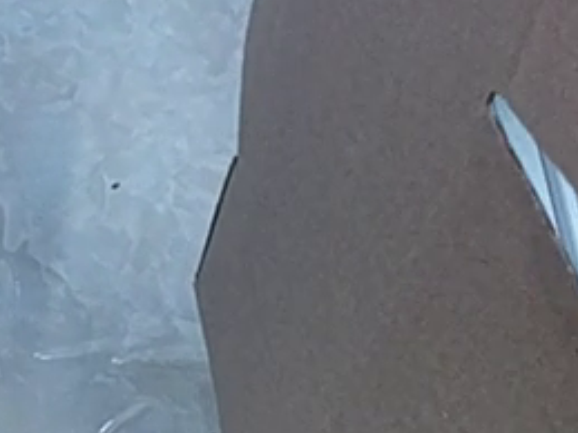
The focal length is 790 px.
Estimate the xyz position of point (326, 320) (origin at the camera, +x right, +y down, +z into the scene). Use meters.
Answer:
(0.008, 0.022, 0.169)

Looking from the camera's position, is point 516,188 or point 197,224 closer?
point 516,188

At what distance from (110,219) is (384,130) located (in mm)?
216

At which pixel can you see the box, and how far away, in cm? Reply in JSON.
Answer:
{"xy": [451, 231], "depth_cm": 12.1}

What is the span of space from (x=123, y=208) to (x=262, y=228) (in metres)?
0.143

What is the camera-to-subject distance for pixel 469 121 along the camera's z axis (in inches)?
4.50

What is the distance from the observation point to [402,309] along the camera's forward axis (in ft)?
0.453

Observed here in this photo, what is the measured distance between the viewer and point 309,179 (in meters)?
0.181

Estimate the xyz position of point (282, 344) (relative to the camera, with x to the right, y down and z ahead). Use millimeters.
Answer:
(-1, 32, 197)

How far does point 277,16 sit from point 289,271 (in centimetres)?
6.7

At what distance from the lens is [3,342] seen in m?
0.291

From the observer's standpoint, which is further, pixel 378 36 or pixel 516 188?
pixel 378 36

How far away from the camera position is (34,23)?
390mm

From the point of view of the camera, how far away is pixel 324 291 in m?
0.171

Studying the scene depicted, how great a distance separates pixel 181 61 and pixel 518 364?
321mm

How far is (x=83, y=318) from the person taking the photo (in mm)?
307

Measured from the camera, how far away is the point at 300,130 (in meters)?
0.188
